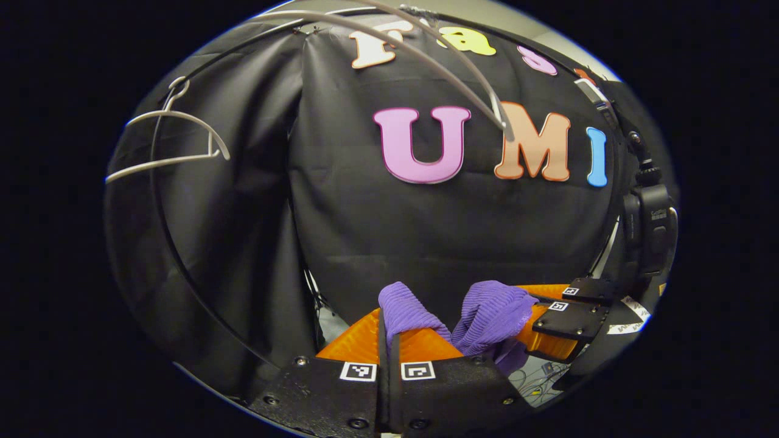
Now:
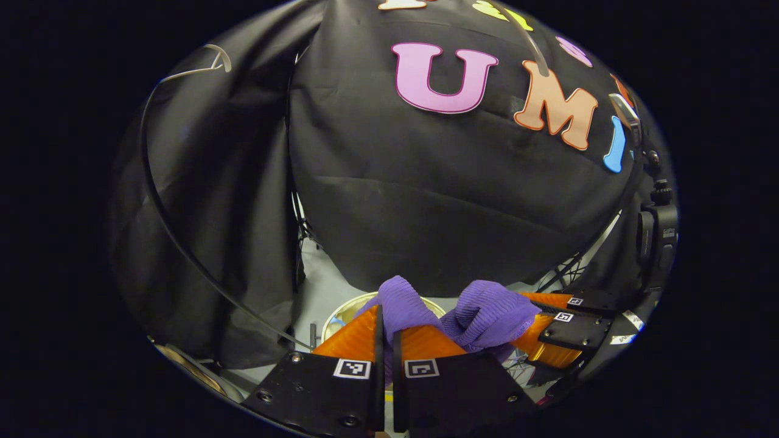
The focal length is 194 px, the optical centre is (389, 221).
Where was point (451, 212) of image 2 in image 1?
[454, 271]
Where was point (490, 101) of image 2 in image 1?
[470, 160]
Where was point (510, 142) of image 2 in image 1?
[496, 195]
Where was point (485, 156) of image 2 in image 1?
[476, 215]
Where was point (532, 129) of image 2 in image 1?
[514, 178]
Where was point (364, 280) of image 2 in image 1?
hidden
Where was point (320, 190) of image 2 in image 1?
[331, 268]
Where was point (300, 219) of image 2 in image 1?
[315, 292]
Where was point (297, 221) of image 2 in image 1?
[312, 294]
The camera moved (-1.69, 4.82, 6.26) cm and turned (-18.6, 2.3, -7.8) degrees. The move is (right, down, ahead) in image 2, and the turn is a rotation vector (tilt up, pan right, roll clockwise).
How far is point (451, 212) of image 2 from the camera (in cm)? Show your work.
Match in image 1: (454, 271)
Lens distortion: too large to triangulate
Depth ~ 60.1 cm
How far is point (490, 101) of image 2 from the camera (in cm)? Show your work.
Match in image 1: (470, 160)
Lens distortion: too large to triangulate
Depth ~ 38.5 cm
